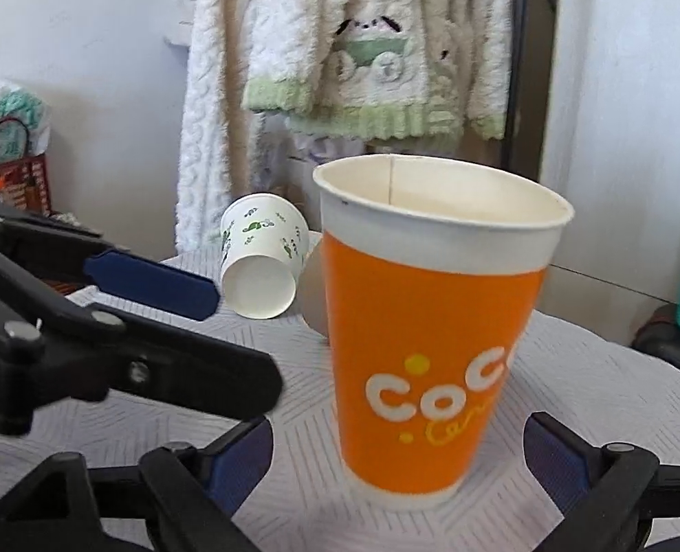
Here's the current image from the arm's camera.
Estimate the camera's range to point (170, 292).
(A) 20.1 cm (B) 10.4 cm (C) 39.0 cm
(A) 20.1 cm
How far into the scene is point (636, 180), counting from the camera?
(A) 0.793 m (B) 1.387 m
(A) 0.793 m
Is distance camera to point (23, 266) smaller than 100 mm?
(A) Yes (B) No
(B) No
